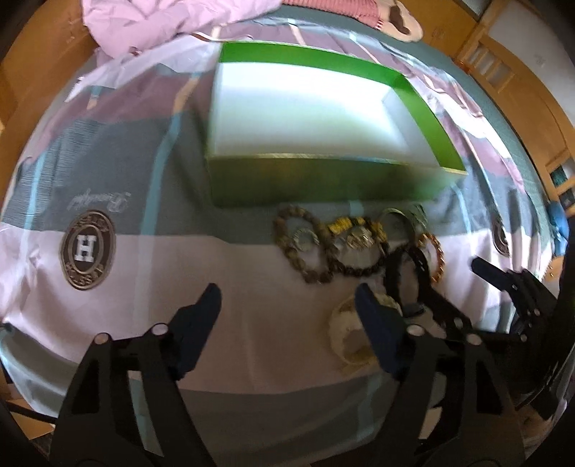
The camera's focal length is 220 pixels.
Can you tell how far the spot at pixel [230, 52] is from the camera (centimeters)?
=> Its depth is about 21 centimeters.
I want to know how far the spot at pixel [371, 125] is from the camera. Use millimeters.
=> 282 millimeters.
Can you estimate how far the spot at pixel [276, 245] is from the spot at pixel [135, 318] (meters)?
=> Roughly 0.14 meters in a straight line.
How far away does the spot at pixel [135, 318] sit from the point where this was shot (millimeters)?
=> Depth: 144 millimeters.
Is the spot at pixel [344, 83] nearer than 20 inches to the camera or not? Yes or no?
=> Yes
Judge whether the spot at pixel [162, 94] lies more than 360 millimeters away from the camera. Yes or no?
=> No
